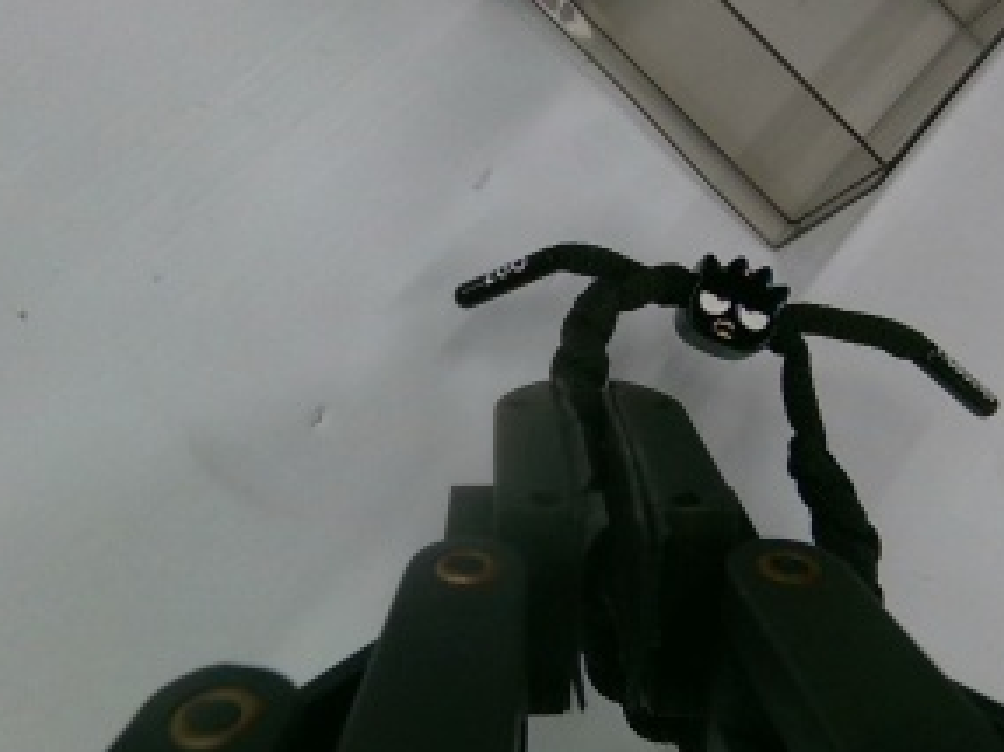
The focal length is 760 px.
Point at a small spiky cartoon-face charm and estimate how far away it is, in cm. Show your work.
Position in the image: (732, 309)
Endpoints: (694, 290), (771, 324)
Apparent span = √((771 - 694)² + (324 - 290)²) = 84 px
Physical span ≈ 1.2 cm
Depth = focal length × physical span / apparent span = 760 × 1.2 / 84 = 10.9 cm
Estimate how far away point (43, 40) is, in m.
0.132
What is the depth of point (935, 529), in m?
0.150
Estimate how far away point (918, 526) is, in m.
0.149
